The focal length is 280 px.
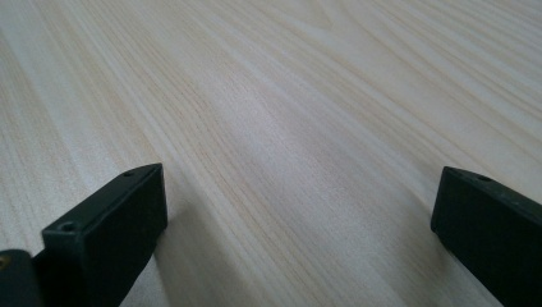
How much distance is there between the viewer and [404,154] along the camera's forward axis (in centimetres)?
10.9

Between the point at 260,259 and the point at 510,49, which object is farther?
the point at 510,49

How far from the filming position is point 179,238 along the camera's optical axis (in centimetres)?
9.5

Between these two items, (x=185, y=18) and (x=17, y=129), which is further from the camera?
(x=185, y=18)

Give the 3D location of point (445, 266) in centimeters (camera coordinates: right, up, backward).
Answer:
(5.7, -3.7, -9.0)

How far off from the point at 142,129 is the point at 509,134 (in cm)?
15.1

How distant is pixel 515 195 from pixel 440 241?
36mm

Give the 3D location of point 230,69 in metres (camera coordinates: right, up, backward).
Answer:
(-0.019, 0.039, -0.129)

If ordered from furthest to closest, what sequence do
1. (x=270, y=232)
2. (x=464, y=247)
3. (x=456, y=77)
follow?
(x=456, y=77) → (x=270, y=232) → (x=464, y=247)

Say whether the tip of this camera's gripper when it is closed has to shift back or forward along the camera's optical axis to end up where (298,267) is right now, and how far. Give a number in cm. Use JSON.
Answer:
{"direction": "back", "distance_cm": 2.2}

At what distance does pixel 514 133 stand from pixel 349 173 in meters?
0.07

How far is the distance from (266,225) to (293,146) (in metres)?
0.03

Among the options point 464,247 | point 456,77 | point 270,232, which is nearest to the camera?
point 464,247

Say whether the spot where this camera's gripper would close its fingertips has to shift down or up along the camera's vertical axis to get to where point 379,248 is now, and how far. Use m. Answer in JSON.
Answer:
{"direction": "down", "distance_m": 0.025}

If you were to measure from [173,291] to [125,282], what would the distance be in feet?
0.08

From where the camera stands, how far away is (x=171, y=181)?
0.342ft

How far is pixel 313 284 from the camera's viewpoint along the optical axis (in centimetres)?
8.8

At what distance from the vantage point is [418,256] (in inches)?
3.60

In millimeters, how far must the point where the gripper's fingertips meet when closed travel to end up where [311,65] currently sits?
52

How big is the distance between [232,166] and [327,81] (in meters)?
0.06

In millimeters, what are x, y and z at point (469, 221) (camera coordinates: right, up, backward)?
(51, -18, -71)

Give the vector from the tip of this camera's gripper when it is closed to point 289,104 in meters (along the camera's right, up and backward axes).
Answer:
(-0.001, 0.028, -0.008)

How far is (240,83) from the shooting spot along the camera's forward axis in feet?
0.41

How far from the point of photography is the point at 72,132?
11.4cm

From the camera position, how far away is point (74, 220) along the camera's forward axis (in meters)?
0.06

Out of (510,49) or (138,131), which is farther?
(510,49)

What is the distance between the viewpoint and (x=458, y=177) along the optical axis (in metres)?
0.07
